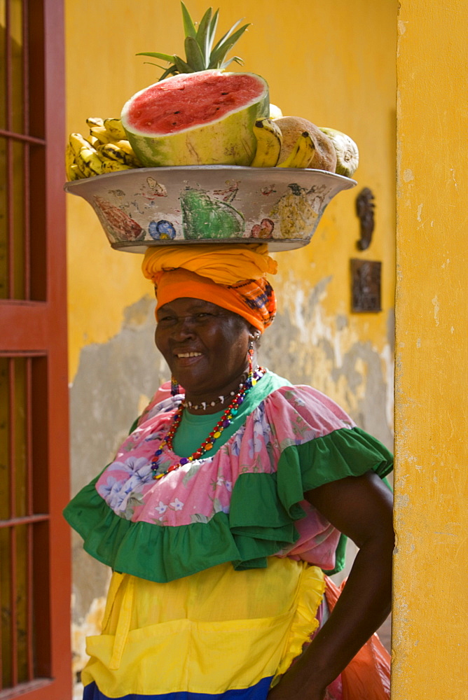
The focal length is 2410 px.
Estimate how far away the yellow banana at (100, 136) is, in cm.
380.3
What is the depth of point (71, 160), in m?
3.796
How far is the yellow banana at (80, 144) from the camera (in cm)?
378.8
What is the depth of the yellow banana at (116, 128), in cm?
379.7
